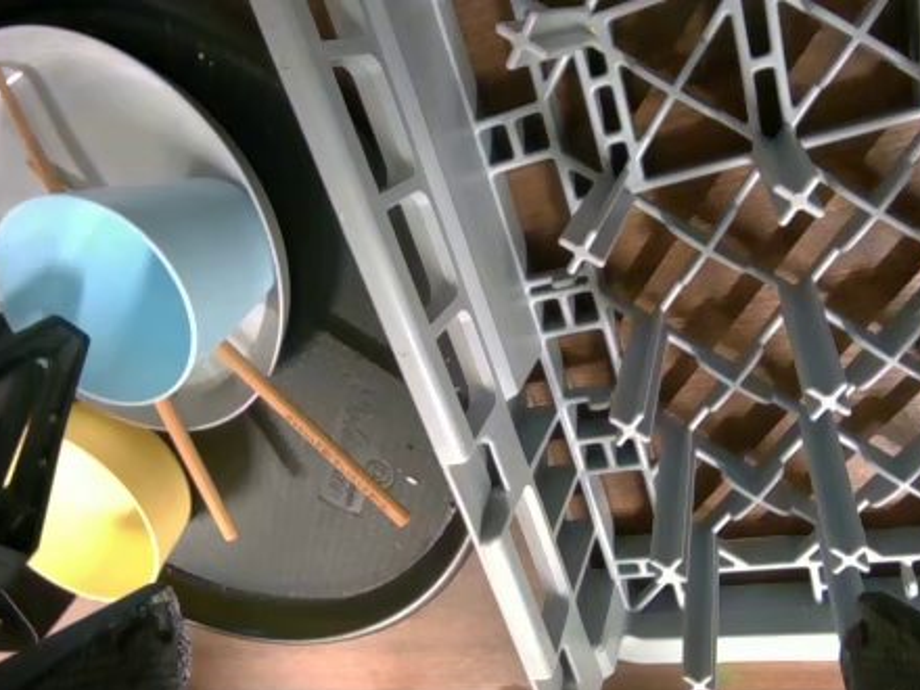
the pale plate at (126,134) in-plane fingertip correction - left by 167 mm and up by 44 mm
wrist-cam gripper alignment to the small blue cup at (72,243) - left by 151 mm and up by 16 mm
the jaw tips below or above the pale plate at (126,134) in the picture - below
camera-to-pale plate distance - 295 mm
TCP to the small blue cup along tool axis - 158 mm
